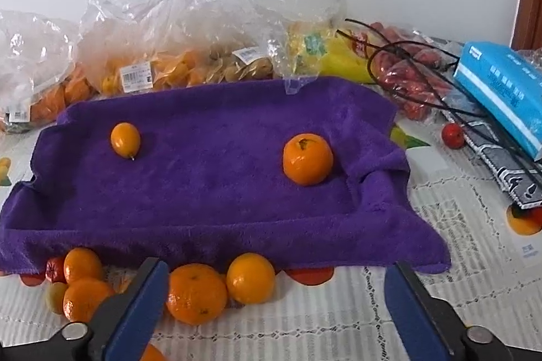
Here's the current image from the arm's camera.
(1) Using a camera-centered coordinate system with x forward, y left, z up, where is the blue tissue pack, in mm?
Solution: (313, -248, 108)
